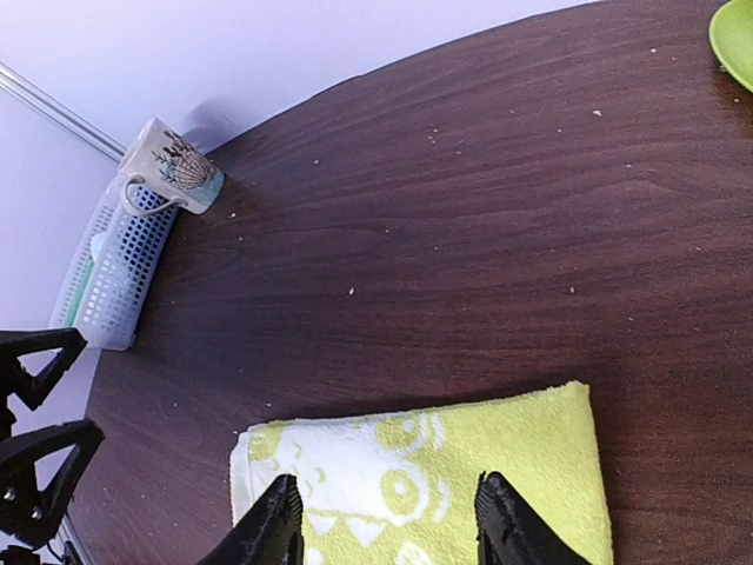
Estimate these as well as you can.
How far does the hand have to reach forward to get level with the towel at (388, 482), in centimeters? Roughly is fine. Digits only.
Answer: 7
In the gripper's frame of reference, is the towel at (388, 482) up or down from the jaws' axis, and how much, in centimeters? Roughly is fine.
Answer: 9 down
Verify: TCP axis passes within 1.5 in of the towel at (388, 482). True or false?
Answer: false
